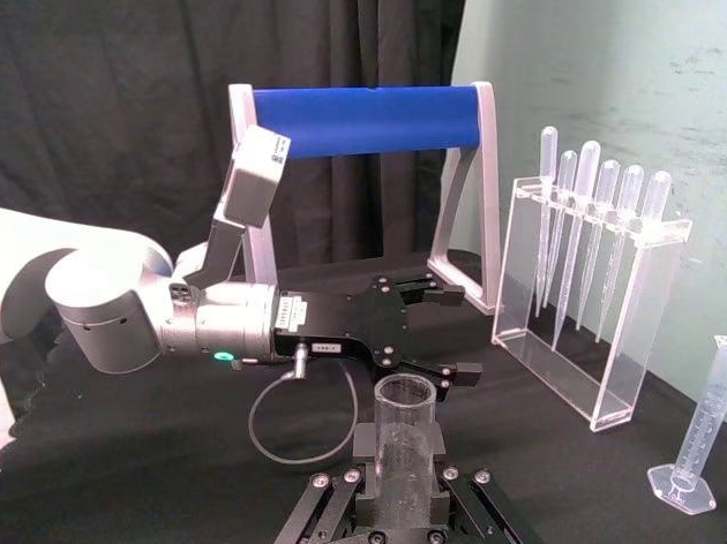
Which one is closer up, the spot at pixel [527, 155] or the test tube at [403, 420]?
the test tube at [403, 420]
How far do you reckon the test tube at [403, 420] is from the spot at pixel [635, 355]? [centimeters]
32.9 centimeters
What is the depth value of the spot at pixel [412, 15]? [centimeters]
77.1 centimeters
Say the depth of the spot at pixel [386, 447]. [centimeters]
14.0 centimeters
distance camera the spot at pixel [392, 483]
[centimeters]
13.9 centimeters
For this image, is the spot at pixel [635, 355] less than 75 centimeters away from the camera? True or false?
true
